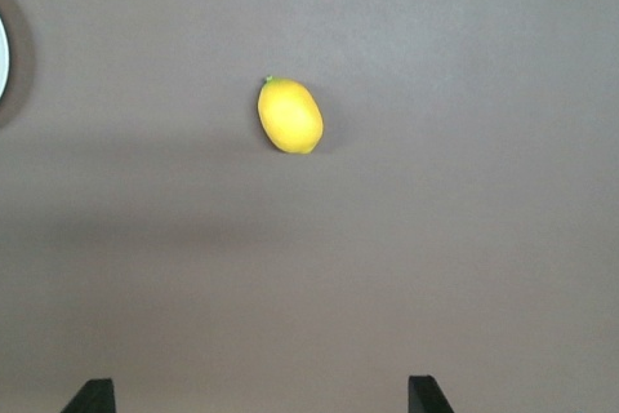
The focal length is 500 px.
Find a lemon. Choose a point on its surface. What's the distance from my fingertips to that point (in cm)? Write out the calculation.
Where the fingertips would meet: at (263, 383), depth ≈ 16.4 cm
Lemon: at (288, 110), depth ≈ 50.7 cm
Forward = object depth − fingertip depth = 50.7 − 16.4 = 34.3 cm
Right of the fingertips ≈ 0.3 cm
Down from the fingertips ≈ -15.3 cm
Distance = √(forward² + right² + down²) = √(34.3² + 0.3² + (-15.3)²) = 37.6 cm
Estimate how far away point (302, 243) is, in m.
0.589
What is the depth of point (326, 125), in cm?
55.6
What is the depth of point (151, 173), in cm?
56.6
